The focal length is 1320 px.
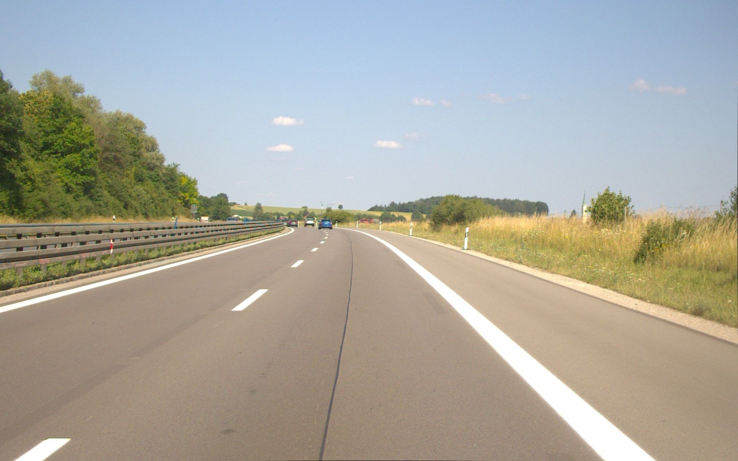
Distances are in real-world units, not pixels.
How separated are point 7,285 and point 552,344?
12.4 metres

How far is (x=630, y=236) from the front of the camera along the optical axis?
4258 centimetres

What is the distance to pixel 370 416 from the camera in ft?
32.9

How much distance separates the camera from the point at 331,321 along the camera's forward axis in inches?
738

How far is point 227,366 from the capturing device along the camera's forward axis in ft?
42.9

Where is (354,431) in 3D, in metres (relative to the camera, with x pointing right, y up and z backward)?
(-0.09, -1.44, -9.30)

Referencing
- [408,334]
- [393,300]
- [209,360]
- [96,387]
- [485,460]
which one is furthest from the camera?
[393,300]

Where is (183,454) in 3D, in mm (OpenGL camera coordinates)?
(-1165, -1443, -8375)

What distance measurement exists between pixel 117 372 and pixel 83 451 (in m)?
4.15

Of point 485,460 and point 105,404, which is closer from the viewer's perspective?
point 485,460

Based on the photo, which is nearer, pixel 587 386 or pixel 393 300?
pixel 587 386

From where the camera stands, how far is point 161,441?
8.76 metres

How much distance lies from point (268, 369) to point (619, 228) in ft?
112

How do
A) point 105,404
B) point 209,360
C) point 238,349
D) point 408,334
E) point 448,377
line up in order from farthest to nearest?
point 408,334
point 238,349
point 209,360
point 448,377
point 105,404

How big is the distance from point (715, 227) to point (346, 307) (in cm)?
1662

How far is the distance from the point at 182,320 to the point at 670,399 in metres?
9.19

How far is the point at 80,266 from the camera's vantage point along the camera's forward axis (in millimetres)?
30721

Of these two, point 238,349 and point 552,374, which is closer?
point 552,374

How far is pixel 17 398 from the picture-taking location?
1081cm

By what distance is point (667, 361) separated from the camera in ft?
45.9

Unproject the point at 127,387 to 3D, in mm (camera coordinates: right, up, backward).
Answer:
(-2100, -1412, -11572)

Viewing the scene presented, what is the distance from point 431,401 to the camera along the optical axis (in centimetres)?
1074

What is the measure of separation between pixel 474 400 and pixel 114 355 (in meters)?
4.75
